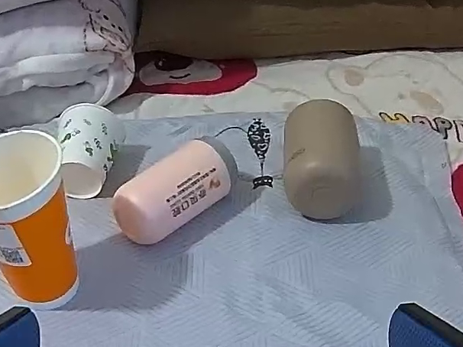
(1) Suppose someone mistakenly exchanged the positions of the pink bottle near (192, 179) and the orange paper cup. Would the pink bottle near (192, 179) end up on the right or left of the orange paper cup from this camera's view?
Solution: left
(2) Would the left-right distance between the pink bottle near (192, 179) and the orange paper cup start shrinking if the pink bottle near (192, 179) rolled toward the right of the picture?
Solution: no
